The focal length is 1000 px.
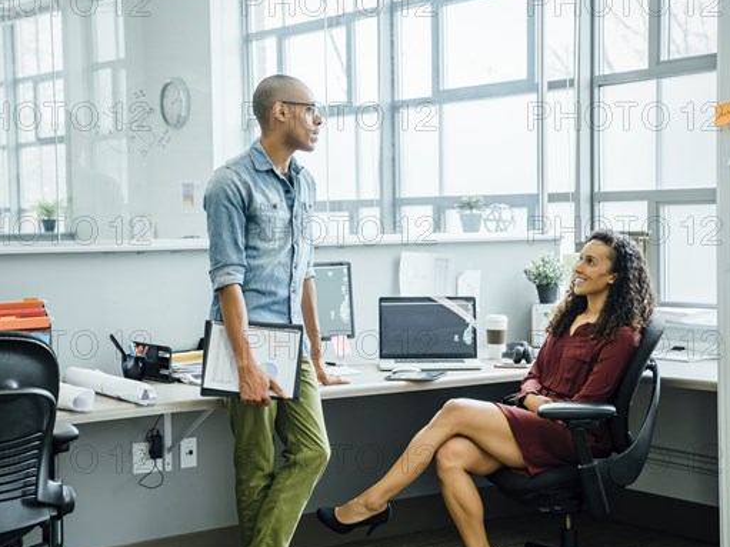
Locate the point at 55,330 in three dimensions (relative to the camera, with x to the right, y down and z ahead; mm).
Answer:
(-953, 176, 3099)

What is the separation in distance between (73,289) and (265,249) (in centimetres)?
76

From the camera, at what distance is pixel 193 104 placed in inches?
218

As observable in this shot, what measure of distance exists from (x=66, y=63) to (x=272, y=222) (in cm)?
256

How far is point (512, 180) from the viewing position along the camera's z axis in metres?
4.57

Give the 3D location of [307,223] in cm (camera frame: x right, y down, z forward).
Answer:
(-17, -15, 296)

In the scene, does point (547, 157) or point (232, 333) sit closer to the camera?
point (232, 333)

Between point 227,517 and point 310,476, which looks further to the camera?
point 227,517

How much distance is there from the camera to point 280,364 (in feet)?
8.87

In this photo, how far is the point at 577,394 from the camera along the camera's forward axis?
2960 millimetres

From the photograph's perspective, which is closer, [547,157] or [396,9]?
[547,157]

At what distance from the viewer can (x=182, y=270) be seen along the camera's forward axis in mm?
3335

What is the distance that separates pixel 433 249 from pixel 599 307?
34.7 inches

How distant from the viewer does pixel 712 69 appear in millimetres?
3806

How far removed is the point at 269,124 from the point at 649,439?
1.46m

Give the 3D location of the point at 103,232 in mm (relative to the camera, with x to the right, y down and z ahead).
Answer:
(-1255, -199, 4829)

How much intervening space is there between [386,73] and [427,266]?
191cm

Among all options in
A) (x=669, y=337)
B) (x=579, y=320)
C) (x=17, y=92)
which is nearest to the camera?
(x=579, y=320)

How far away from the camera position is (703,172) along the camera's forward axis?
3.87m

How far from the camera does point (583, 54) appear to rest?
4178 mm

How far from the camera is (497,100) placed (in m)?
4.83

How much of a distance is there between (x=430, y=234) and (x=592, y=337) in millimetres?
1021

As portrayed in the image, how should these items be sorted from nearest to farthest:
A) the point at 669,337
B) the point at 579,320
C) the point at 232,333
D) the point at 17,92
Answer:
the point at 232,333
the point at 579,320
the point at 669,337
the point at 17,92
